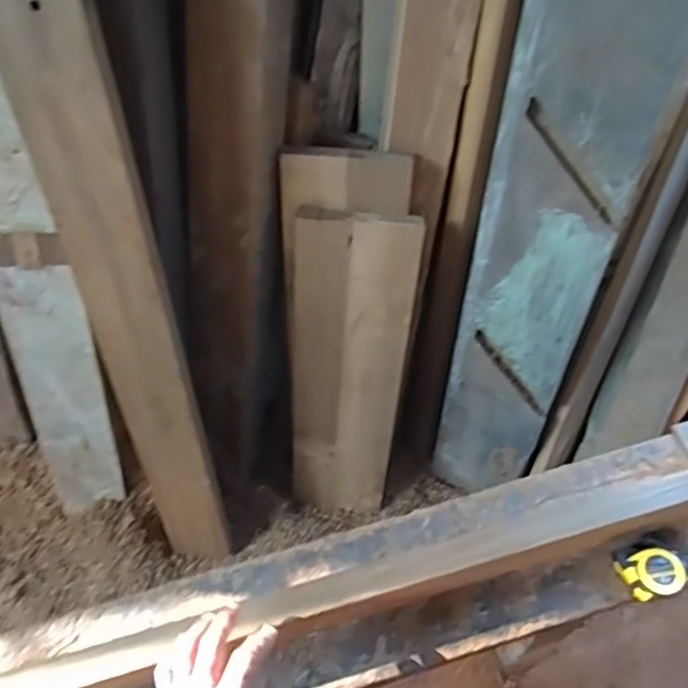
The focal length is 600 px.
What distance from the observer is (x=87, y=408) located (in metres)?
1.03

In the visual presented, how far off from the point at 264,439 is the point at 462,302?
50.8cm

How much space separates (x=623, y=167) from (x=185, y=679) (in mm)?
779

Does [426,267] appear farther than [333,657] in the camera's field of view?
Yes

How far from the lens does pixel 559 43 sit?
715 mm

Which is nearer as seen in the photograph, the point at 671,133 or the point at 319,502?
the point at 671,133

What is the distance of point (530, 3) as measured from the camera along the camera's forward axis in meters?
0.70

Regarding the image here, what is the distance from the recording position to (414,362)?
1.13 metres

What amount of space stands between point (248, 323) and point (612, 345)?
65.5 centimetres

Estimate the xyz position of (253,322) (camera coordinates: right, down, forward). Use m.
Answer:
(-0.152, -0.036, 1.011)

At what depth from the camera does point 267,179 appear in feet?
2.80

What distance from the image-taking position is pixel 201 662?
0.54 metres

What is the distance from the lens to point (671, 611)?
121.8 centimetres

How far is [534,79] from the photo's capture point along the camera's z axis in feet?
2.46

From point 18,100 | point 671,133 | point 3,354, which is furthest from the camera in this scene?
point 3,354

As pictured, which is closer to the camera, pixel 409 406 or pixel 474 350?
pixel 474 350

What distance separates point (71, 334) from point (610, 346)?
918 millimetres

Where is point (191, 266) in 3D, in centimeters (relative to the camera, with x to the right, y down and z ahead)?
(-24.1, -12.2, 95.0)

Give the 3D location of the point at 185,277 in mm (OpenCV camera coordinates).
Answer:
(-253, -106, 957)

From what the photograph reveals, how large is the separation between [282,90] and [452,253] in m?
0.36

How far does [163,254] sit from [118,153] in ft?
0.54

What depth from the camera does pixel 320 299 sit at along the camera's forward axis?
964 mm

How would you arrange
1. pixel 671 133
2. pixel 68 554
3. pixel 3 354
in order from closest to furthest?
pixel 671 133 → pixel 3 354 → pixel 68 554
